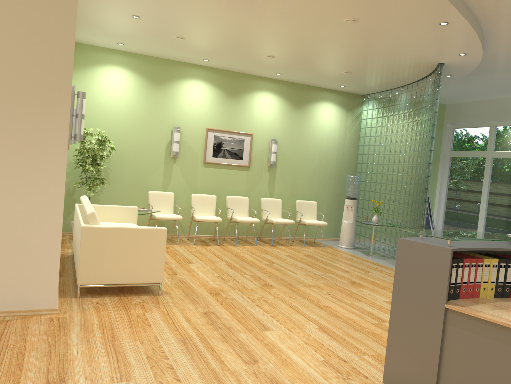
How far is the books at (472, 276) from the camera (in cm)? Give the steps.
Edge pixels: (468, 254), (470, 298)
True size ≈ 32.2 cm
Size in the image = sqrt((470 - 468)^2 + (298 - 254)^2) = 44 px
Focal length ≈ 440 px
Depth = focal length * true size / size in the image = 440 * 32.2 / 44 = 322.0 cm
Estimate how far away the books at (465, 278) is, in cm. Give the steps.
Edge pixels: (464, 254), (470, 298)
True size ≈ 32.2 cm
Size in the image = sqrt((470 - 464)^2 + (298 - 254)^2) = 44 px
Depth = focal length * true size / size in the image = 440 * 32.2 / 44 = 322.0 cm
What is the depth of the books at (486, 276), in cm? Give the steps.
Edge pixels: (484, 255), (484, 298)
True size ≈ 31.6 cm
Size in the image = 298 - 255 = 43 px
Depth = focal length * true size / size in the image = 440 * 31.6 / 43 = 323.3 cm
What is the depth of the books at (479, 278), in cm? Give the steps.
Edge pixels: (475, 253), (484, 298)
True size ≈ 33.1 cm
Size in the image = sqrt((484 - 475)^2 + (298 - 253)^2) = 46 px
Depth = focal length * true size / size in the image = 440 * 33.1 / 46 = 316.6 cm
